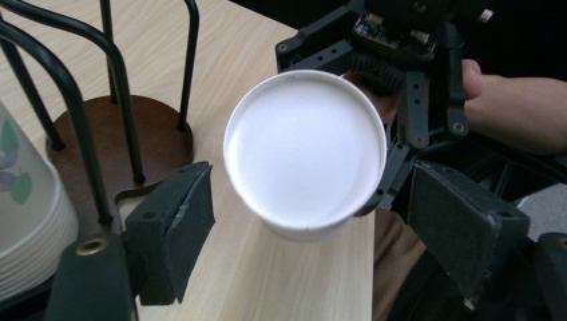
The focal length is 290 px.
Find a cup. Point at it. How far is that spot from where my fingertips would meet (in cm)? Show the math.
Where the fingertips would meet: pixel (308, 180), depth ≈ 11.4 cm
Cup: pixel (304, 147), depth ≈ 9.5 cm
Ahead = object depth - fingertip depth = 9.5 - 11.4 = -1.9 cm
Right of the fingertips ≈ -0.3 cm
Down from the fingertips ≈ -1.2 cm
Straight-line distance = √(ahead² + right² + down²) = √((-1.9)² + (-0.3)² + (-1.2)²) = 2.3 cm
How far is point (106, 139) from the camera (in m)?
0.231
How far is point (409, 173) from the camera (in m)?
0.147
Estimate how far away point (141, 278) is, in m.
0.066
